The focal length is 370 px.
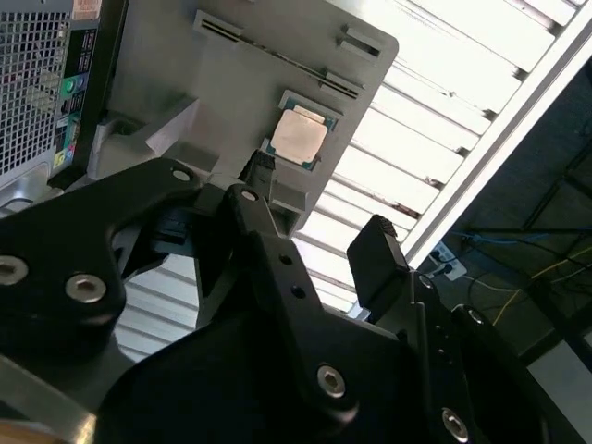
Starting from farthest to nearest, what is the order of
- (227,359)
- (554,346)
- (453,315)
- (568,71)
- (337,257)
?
(554,346), (337,257), (568,71), (453,315), (227,359)

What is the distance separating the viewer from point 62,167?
1.097 feet

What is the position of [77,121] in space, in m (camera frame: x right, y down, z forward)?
(-0.191, -0.086, 0.319)

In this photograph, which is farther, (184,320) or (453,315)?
(184,320)

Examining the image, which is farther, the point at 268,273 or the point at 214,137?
the point at 214,137

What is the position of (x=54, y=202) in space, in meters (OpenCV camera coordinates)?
(-0.050, -0.004, 0.076)

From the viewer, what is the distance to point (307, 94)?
1.055 ft

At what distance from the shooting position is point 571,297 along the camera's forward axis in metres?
1.42

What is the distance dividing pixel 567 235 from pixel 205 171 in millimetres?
1404

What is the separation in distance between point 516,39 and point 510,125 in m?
0.07

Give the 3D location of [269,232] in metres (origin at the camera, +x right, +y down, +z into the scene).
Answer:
(-0.007, 0.004, 0.100)

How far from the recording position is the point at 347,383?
2.54 inches

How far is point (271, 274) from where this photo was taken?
0.265 ft

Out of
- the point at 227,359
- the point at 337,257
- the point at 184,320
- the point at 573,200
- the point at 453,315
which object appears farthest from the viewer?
the point at 573,200

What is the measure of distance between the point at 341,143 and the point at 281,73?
8.3 cm

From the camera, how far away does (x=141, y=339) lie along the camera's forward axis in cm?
49.4

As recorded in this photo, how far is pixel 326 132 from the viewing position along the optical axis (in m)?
0.33

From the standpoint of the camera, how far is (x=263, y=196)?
11.7cm

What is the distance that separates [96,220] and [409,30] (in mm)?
305

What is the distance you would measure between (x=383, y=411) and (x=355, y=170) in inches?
12.08

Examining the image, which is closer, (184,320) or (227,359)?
(227,359)

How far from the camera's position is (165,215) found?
0.10 m

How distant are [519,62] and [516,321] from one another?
1.51 metres
